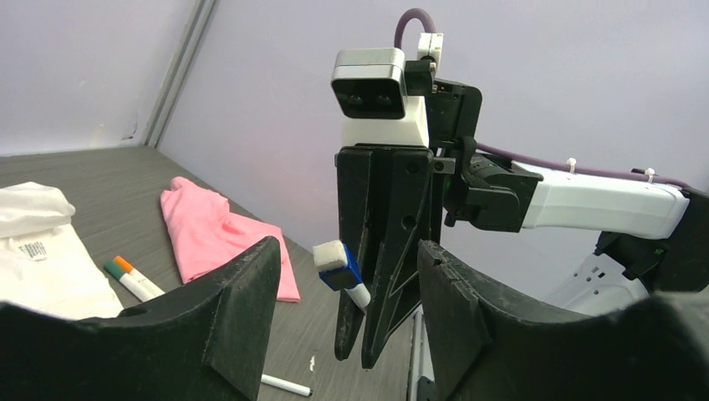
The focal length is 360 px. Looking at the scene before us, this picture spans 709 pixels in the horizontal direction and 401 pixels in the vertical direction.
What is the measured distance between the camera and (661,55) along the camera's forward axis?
1.969ft

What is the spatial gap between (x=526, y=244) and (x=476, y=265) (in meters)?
0.104

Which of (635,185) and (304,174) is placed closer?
(635,185)

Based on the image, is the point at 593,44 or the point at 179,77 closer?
the point at 593,44

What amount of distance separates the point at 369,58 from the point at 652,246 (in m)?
0.385

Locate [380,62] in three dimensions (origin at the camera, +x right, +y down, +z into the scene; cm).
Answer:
(1.5, -7.9, 20.4)

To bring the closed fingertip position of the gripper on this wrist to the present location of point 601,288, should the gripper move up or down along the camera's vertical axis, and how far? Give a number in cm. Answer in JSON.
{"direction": "down", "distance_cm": 8.0}

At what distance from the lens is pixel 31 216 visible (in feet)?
1.296

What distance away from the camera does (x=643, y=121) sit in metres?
0.625

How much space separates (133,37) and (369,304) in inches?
27.67

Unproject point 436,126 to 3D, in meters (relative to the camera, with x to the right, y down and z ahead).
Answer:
(0.065, -0.061, 0.287)

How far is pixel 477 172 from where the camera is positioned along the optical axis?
31.4 centimetres

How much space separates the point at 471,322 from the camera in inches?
3.01

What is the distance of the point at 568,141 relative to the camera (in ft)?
2.156

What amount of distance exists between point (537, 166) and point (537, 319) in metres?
0.327

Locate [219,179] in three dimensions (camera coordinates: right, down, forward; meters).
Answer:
(-0.306, -0.054, 0.818)

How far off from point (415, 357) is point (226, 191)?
20.88 inches

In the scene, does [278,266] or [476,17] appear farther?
[476,17]

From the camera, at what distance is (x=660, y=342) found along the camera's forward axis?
34 mm

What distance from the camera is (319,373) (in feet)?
1.625

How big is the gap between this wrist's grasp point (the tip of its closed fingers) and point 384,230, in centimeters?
8.8

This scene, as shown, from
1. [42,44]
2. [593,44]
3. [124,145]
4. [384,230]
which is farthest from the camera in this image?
[124,145]

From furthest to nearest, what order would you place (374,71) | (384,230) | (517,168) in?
(517,168) > (384,230) > (374,71)

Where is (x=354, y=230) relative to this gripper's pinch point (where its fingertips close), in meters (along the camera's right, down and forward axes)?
(0.002, -0.001, 0.069)

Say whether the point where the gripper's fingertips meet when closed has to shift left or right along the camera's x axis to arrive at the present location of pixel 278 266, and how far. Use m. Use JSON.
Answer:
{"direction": "left", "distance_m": 0.026}

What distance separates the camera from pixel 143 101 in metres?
0.753

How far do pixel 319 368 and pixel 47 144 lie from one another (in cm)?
58.6
